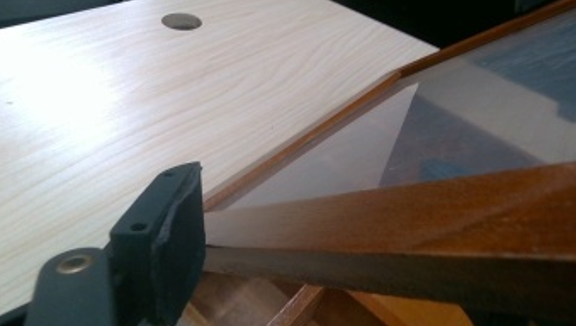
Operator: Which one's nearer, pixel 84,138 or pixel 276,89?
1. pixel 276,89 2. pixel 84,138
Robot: 2
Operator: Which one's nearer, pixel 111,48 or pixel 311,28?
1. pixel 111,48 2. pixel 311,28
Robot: 1
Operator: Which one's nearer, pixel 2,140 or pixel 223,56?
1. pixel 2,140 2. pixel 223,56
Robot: 1
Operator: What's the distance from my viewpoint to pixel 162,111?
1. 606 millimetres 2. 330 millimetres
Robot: 2
